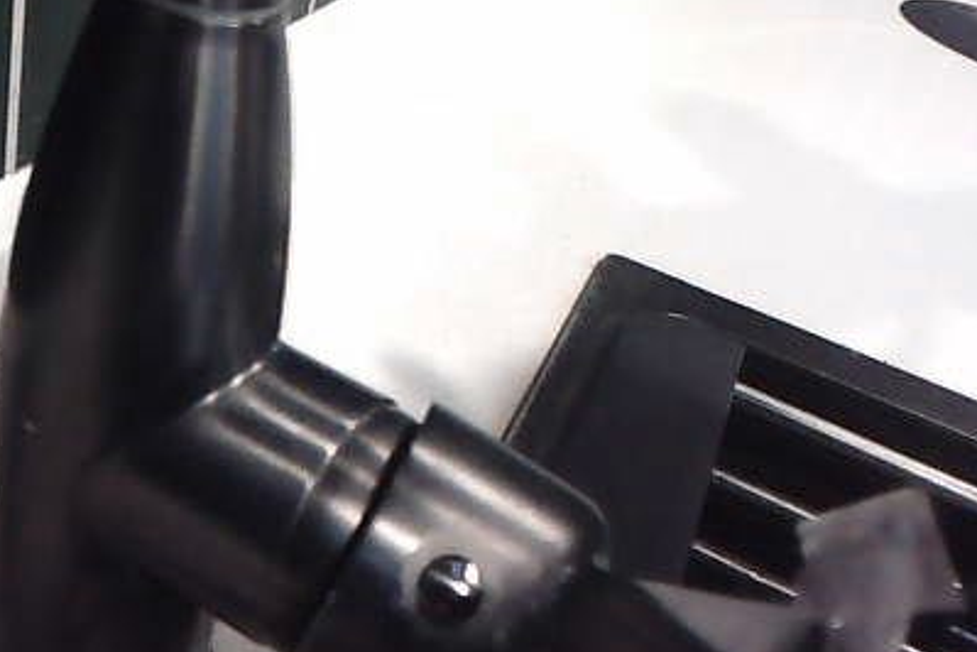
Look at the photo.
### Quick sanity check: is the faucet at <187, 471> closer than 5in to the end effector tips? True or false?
True.

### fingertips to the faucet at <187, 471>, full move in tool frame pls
0.8in to the left; 1.2in down; 1.9in forward.

